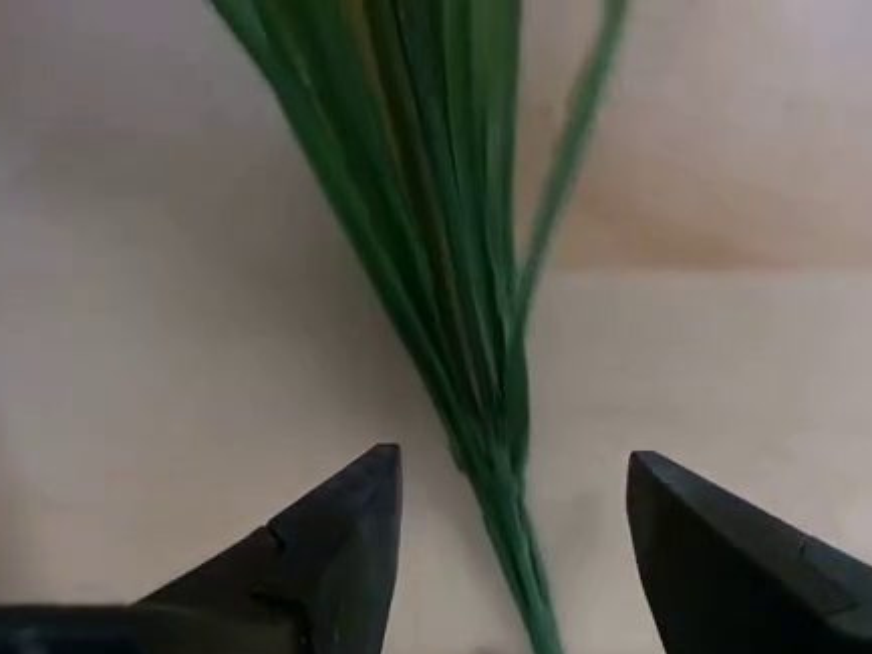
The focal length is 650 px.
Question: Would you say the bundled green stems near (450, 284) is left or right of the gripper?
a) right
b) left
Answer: b) left

